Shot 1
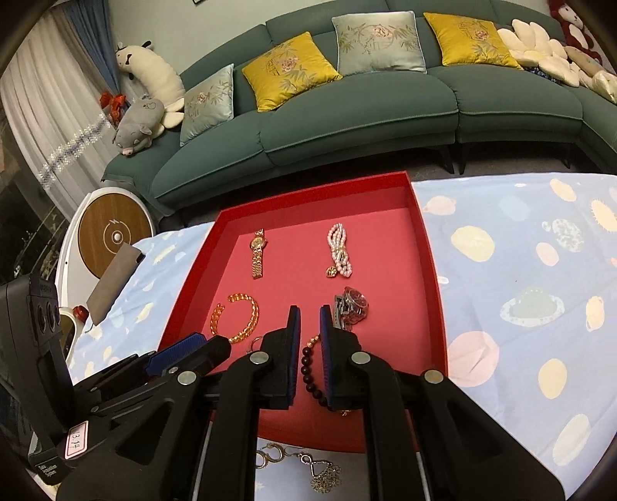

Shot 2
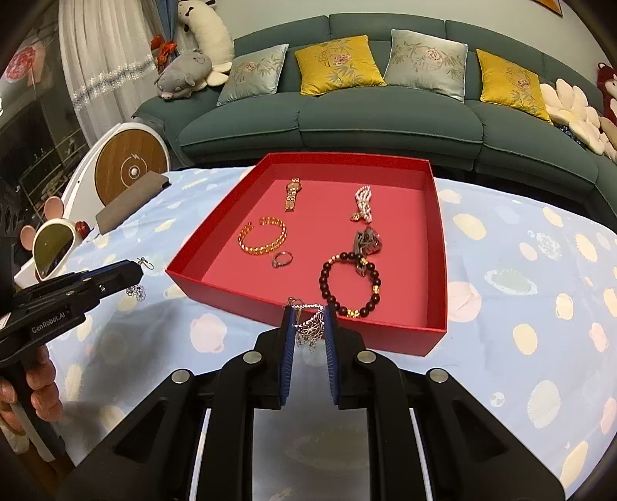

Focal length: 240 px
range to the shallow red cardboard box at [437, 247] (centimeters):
19
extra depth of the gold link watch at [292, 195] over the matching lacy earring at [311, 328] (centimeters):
21
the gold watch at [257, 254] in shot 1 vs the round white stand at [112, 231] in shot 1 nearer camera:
gold watch
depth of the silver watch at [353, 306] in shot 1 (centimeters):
19
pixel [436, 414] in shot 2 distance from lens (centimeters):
5
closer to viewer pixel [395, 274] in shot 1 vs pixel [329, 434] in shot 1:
pixel [329, 434] in shot 1
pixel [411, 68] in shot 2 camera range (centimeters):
81
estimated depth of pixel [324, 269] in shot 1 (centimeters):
24
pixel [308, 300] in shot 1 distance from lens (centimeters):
22
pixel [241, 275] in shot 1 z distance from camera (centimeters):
28
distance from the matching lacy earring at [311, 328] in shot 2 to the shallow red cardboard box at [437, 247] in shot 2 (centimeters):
14
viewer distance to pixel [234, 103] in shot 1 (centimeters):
109
